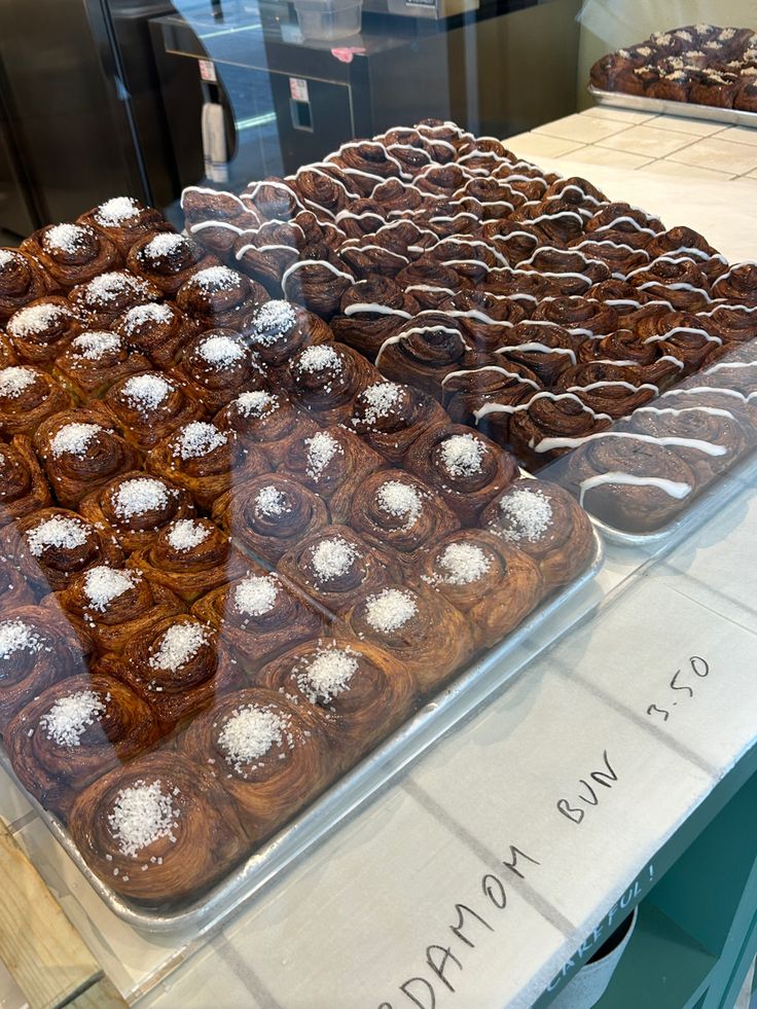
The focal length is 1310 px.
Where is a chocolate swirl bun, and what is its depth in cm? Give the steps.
Pixel: (156, 829)
Endpoints: (68, 819), (247, 841)
Apparent size = √((247 - 68)² + (841 - 819)²) = 180 px
Physical size ≈ 8.5 cm
Distance = focal length · physical size / apparent size = 1310 · 8.5 / 180 = 61.9 cm
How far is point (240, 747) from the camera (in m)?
0.648
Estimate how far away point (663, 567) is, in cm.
79.9
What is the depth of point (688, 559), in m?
0.805
